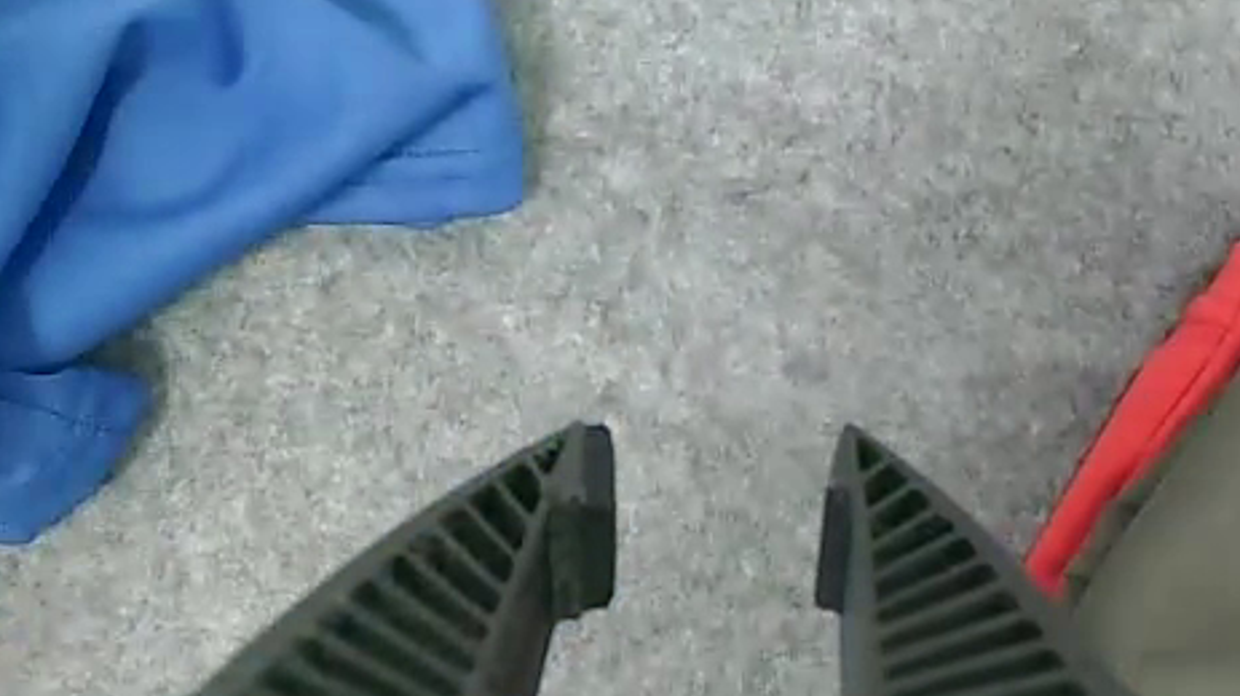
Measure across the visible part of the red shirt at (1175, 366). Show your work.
Physical size ≈ 2.0 cm
Opposite edges: (1154, 350), (1215, 395)
Size in pixels = √((1215 − 1154)² + (395 − 350)²) = 76 px
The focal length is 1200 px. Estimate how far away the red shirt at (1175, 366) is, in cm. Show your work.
Distance = focal length × physical size / size in pixels = 1200 × 2.0 / 76 = 31.6 cm
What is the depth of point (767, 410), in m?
0.319
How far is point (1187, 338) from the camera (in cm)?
32.2
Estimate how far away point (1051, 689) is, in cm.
9.3
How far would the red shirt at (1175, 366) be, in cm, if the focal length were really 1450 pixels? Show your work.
Distance = focal length × physical size / size in pixels = 1450 × 2.0 / 76 = 38.2 cm
